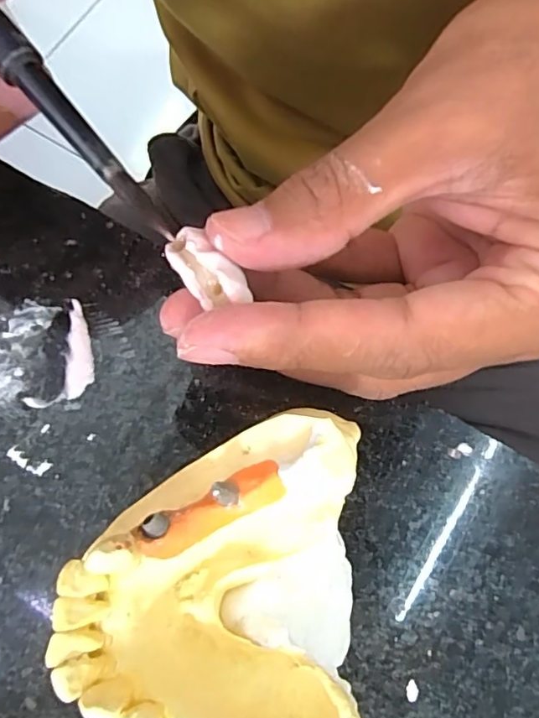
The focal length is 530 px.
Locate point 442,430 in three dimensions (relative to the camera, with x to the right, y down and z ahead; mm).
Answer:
(45, 19, 132)

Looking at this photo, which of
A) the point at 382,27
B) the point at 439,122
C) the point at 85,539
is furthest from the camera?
the point at 382,27

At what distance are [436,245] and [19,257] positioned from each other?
0.385ft

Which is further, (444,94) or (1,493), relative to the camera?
(1,493)

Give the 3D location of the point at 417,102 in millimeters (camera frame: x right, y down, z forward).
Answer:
(32, -54, 111)

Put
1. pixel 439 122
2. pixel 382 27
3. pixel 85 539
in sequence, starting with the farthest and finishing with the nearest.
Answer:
pixel 382 27 → pixel 85 539 → pixel 439 122

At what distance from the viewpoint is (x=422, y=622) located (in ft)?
0.393

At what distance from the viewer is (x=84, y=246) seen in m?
0.157

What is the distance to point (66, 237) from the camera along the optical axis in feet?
0.518

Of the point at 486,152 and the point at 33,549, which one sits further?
the point at 33,549

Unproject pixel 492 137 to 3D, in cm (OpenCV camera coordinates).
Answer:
(4.8, -4.7, 11.0)

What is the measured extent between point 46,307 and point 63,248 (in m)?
0.018

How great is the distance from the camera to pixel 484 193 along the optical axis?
11.5 cm

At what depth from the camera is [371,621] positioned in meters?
0.121

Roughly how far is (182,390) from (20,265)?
0.196 ft

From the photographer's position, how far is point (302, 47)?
24.9cm

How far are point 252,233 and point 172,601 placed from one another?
0.248 ft

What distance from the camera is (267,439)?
11.0 centimetres

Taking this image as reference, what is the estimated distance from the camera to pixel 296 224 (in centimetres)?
11.2

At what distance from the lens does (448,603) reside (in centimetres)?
12.0

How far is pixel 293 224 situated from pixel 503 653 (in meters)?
0.109

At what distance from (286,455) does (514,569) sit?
66mm

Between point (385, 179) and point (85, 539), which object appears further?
point (85, 539)
